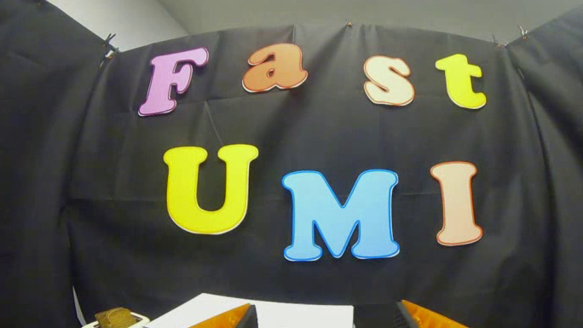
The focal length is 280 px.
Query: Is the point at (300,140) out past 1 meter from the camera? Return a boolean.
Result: false
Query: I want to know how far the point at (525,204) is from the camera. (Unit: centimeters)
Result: ~65.9 centimeters
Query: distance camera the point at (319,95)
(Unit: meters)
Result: ~0.887 meters
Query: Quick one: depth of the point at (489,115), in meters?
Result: ~0.798 meters
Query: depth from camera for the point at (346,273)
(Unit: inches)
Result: ~28.6 inches
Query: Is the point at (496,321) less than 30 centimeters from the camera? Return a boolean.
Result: false
